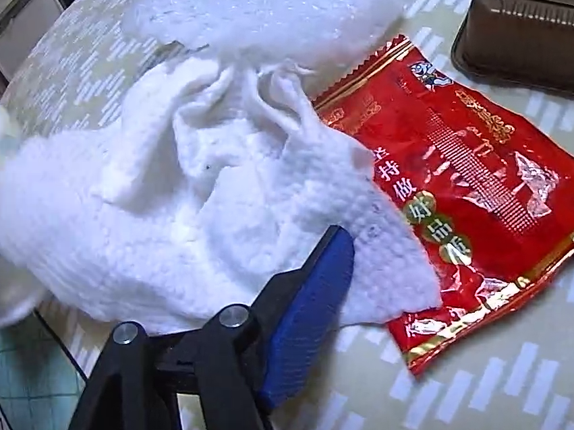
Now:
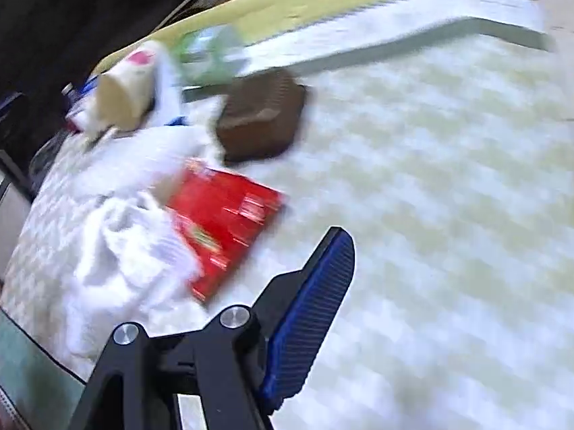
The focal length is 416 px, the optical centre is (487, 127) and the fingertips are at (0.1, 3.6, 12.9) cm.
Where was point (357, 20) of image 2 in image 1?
out of view
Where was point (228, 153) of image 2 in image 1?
[478, 54]
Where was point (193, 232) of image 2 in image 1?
[400, 195]
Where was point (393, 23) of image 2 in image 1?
out of view
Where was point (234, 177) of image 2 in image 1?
[497, 110]
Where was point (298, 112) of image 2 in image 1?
out of view
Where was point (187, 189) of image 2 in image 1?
[387, 97]
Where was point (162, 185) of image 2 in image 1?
[325, 69]
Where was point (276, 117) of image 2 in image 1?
out of view
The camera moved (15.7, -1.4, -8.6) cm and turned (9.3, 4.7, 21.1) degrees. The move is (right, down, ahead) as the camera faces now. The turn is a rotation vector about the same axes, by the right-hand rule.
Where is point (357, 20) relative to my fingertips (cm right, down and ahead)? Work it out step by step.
In image 1: out of view, so can't triangulate
Estimated depth ~ 33.1 cm
Right of the camera ~ -10.9 cm
Down from the camera ~ -9.1 cm
Offset = (right, down, depth) - fingertips = (-10.9, -9.1, 33.1) - (0.1, 3.6, 12.9) = (-11.0, -12.7, 20.2) cm
Between the fingers? no
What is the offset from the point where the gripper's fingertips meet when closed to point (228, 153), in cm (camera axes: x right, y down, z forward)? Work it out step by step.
In image 1: (478, 54)
Lens distortion: too large to triangulate
Estimated depth ~ 24.3 cm
Right of the camera ~ -17.6 cm
Down from the camera ~ 1.8 cm
Offset = (right, down, depth) - fingertips = (-17.6, 1.8, 24.3) - (0.1, 3.6, 12.9) = (-17.7, -1.8, 11.4) cm
Between the fingers? no
